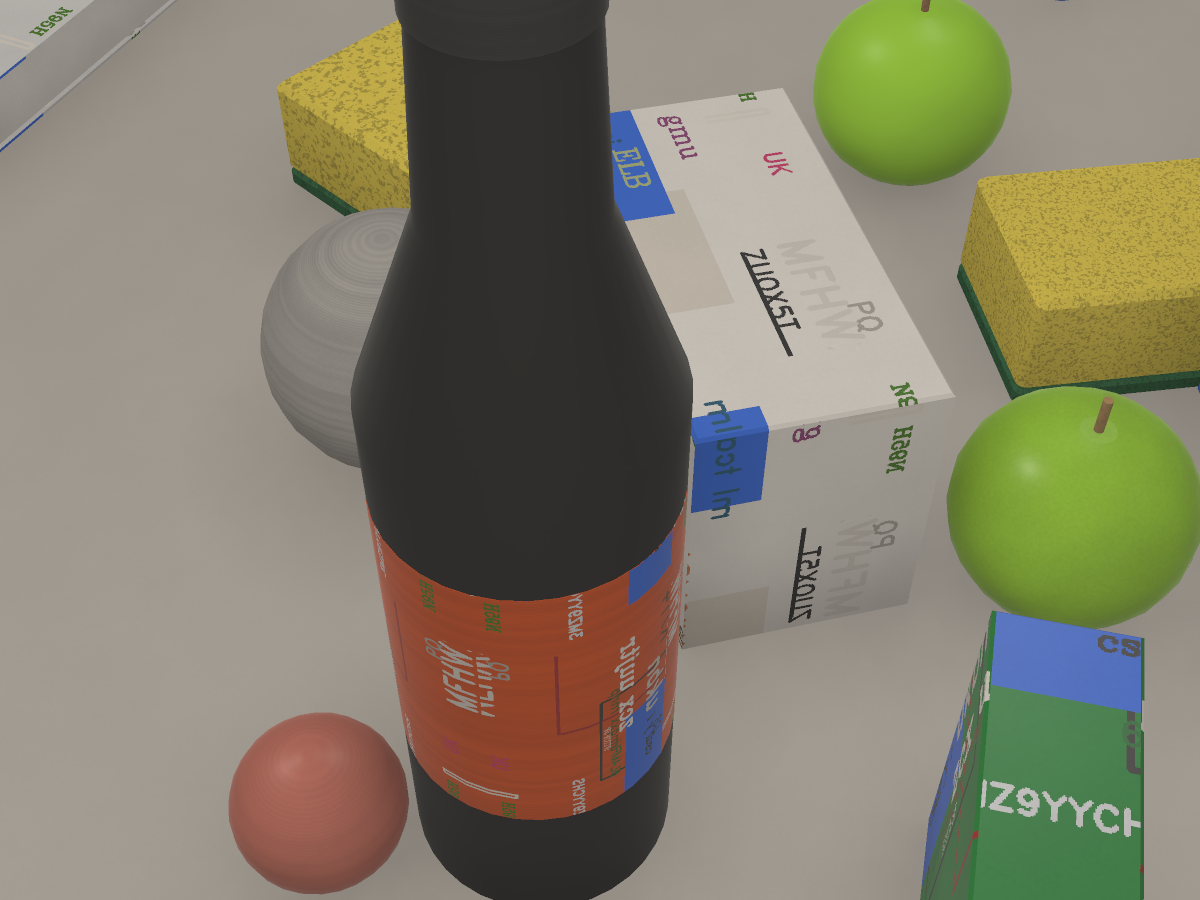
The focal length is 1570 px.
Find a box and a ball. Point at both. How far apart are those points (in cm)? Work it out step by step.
Box: at (781, 369), depth ≈ 36.2 cm
Ball: at (318, 803), depth ≈ 33.4 cm
Offset in the image plane ≈ 13.8 cm
Depth offset = 36.2 - 33.4 = 2.8 cm
Straight-line distance = sqrt(offset in the image plane^2 + depth offset^2) = sqrt(13.8^2 + 2.8^2) = 14.1 cm
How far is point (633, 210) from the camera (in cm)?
40.1
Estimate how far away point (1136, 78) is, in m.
0.58
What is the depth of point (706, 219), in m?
0.40
